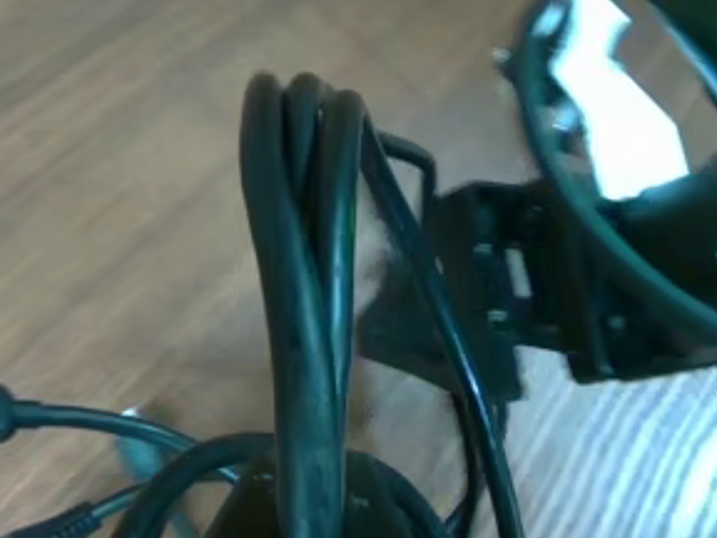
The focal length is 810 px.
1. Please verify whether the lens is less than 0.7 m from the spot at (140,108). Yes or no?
yes
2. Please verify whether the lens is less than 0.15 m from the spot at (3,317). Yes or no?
no
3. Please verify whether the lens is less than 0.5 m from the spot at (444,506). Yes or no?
yes
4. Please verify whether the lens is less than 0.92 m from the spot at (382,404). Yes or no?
yes
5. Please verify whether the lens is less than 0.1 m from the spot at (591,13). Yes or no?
no
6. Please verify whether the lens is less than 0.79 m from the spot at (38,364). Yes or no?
yes
